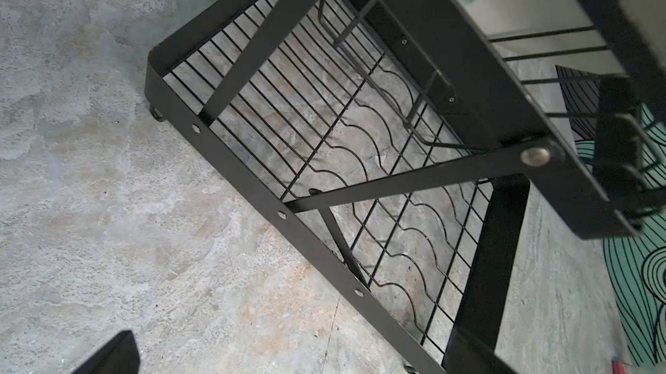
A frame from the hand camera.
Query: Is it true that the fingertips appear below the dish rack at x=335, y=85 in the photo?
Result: yes
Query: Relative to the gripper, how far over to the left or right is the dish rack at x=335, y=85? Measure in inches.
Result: right: 2.3 inches
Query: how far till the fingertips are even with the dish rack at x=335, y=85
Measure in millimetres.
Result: about 333 millimetres
